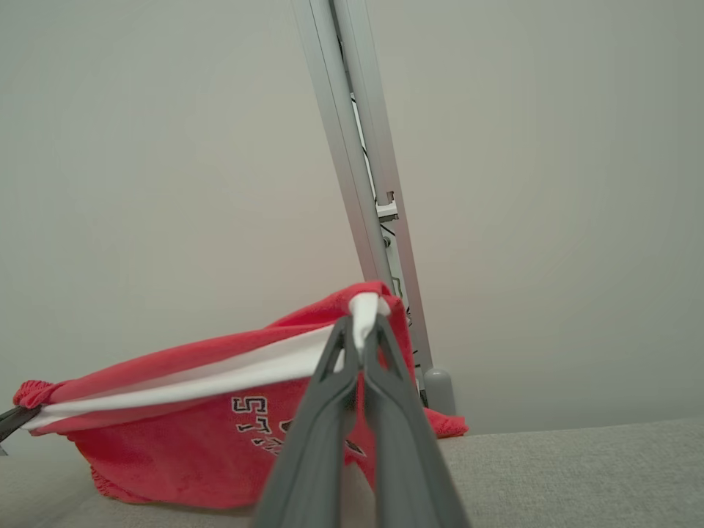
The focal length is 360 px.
Prompt: From where this photo was taken, how far away is point x=397, y=75 (mm)? No need to be exact. Answer in JSON.
Response: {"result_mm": 408}

Prompt: Let me know the depth of point x=521, y=203. In mm, please. No need to be exact. Answer in JSON.
Response: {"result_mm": 421}

Prompt: Say the depth of point x=450, y=47. In mm, please. No need to be exact. Answer in JSON.
Response: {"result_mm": 389}

Prompt: how far apart point x=550, y=265 and point x=557, y=503
In mm, please. No need to be exact. Answer in JSON.
Response: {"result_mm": 313}

Prompt: Depth ordering question: point x=641, y=162 in front of point x=557, y=503 relative to the camera? Answer in JSON.
Response: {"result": false}

Prompt: Does the gap between the lens and point x=399, y=170 exceed 200mm? Answer in JSON.
Response: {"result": true}

Prompt: From the viewpoint of this shot, is point x=550, y=265 under 300mm away? Answer in JSON.
Response: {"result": false}

